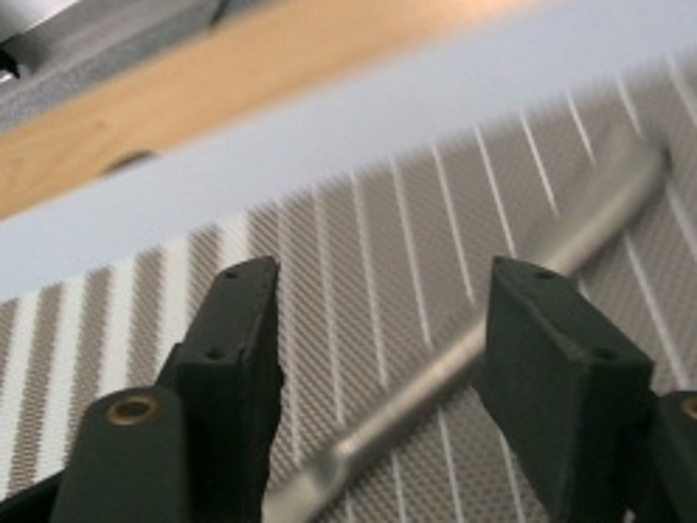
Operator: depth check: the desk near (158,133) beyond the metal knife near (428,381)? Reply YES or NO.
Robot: YES
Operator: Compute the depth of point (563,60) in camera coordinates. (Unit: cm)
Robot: 17.9 centimeters
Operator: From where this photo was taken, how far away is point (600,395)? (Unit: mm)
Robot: 73 millimeters
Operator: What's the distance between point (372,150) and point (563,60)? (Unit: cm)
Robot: 6.1 centimeters
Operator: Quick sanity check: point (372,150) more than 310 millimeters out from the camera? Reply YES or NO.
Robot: NO
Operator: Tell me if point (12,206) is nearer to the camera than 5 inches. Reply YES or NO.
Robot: NO
